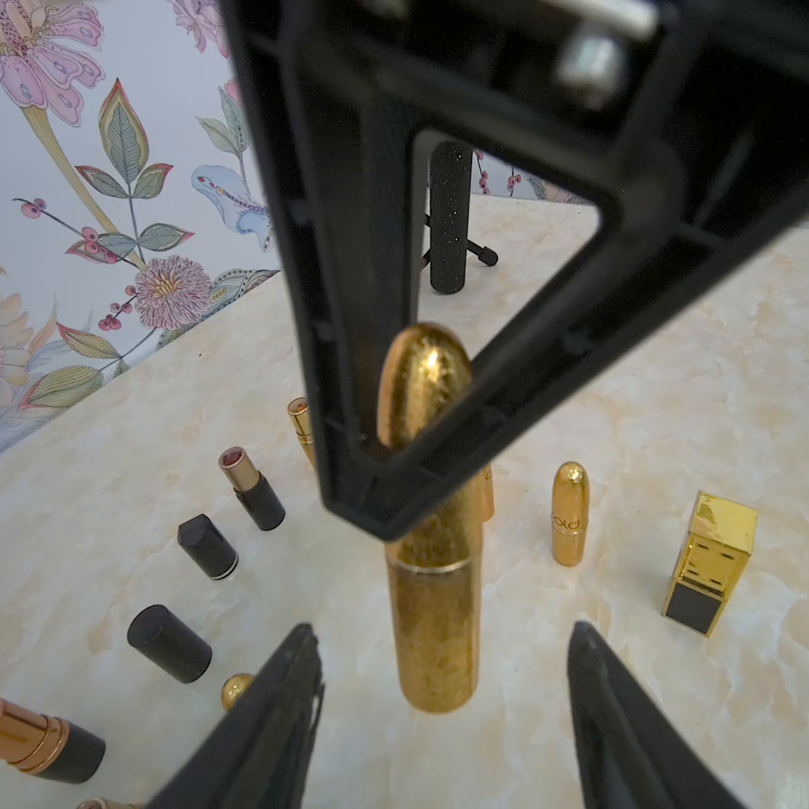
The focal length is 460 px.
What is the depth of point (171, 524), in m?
0.33
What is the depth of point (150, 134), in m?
0.48
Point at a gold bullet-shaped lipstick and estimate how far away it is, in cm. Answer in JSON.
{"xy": [570, 493], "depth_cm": 22.6}
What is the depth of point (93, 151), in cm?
44.5
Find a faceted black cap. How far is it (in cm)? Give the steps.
Pixel: (206, 546)
Opposite edges: (186, 522), (229, 574)
Apparent size = √((229 − 186)² + (574 − 522)²) = 67 px
Physical size ≈ 4.3 cm
Distance from the camera = focal length × physical size ÷ apparent size = 460 × 4.3 ÷ 67 = 29.5 cm
